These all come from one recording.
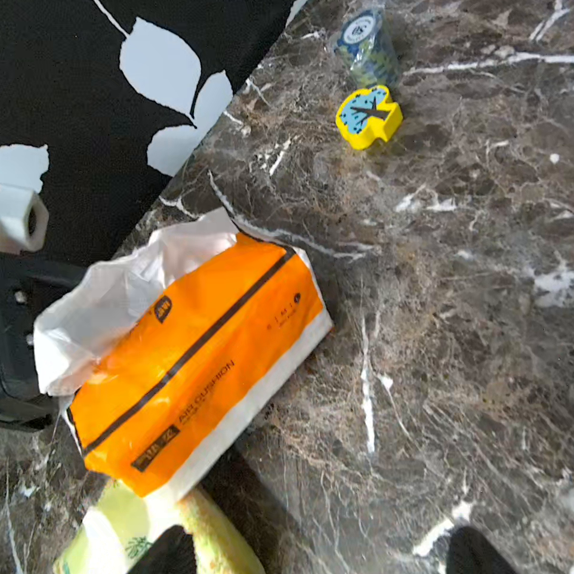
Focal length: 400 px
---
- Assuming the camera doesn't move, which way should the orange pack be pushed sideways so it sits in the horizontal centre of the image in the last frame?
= right
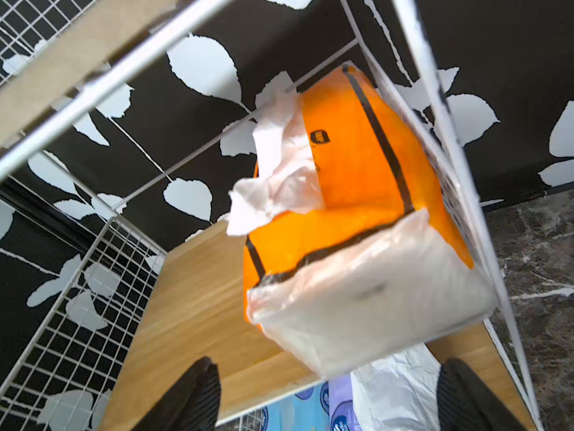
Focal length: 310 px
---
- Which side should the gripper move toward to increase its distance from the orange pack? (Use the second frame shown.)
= left
